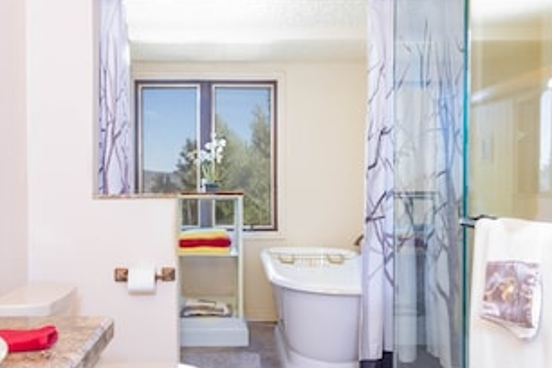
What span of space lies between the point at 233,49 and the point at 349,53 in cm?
94

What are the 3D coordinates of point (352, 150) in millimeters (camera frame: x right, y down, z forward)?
(645, -284, 4513)

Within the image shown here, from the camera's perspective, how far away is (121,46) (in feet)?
8.18

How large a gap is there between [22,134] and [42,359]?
54.7 inches

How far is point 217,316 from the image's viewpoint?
379 cm

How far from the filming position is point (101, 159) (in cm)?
239

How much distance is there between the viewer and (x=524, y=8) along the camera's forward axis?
5.66 feet

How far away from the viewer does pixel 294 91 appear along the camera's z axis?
14.8 feet

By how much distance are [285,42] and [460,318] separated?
2813mm

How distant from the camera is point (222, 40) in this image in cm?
387

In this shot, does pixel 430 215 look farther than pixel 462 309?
Yes

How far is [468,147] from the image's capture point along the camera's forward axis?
163cm

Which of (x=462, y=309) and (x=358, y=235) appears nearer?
(x=462, y=309)

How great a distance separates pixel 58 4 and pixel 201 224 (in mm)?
2388

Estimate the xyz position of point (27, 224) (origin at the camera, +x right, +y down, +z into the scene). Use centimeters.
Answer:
(-109, 18, 219)

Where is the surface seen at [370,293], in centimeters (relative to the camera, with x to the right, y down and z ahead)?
(45, 53, 253)

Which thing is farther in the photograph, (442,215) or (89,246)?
(89,246)

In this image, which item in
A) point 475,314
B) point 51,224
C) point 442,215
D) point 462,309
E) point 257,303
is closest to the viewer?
point 475,314

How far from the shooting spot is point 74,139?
87.6 inches

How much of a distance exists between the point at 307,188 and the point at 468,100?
283cm

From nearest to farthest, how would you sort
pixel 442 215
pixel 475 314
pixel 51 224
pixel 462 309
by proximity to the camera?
pixel 475 314 < pixel 462 309 < pixel 442 215 < pixel 51 224

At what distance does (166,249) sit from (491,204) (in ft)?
4.38

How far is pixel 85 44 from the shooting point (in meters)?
2.23
